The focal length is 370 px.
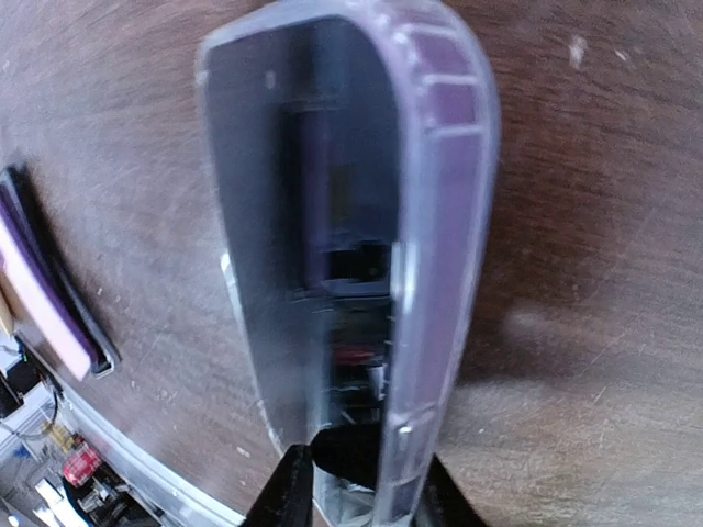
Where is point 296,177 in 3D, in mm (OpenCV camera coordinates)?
(-14, -19, 83)

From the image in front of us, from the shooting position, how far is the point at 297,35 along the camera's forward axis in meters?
0.066

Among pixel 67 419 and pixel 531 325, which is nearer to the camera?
pixel 531 325

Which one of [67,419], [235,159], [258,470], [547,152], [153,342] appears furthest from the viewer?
[67,419]

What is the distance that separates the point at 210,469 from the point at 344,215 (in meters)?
0.269

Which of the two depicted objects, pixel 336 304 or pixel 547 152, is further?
pixel 336 304

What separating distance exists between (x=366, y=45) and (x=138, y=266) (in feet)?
0.427

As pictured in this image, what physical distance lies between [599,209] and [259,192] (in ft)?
0.251

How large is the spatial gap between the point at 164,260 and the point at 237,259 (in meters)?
0.050

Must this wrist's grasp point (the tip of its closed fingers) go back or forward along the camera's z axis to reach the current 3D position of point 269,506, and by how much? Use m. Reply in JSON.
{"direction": "back", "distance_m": 0.031}

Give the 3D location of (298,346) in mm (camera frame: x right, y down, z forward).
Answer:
(-17, 25, 105)

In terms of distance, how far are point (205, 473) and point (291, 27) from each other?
328 mm

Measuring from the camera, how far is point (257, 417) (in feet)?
0.523

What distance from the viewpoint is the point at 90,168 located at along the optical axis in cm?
12.6

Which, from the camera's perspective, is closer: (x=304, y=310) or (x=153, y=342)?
(x=304, y=310)

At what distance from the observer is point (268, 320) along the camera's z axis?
0.105 m

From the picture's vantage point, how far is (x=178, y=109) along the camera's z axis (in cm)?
9.2

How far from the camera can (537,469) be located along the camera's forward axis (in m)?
0.104

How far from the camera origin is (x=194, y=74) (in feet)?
0.278

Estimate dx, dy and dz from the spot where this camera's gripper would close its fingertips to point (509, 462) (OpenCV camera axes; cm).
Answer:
(5.1, 1.5, 1.6)

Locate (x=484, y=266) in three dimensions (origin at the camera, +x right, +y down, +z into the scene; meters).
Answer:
(0.028, 0.001, 0.079)

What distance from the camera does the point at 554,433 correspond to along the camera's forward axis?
9.4cm

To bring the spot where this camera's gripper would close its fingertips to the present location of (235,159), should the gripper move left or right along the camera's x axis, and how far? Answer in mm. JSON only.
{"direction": "left", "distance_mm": 31}

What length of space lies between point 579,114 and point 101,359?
0.890 feet

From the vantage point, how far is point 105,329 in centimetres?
20.0

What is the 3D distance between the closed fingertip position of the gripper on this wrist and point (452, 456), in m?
0.044

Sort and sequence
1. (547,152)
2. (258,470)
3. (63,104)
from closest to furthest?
(547,152), (63,104), (258,470)
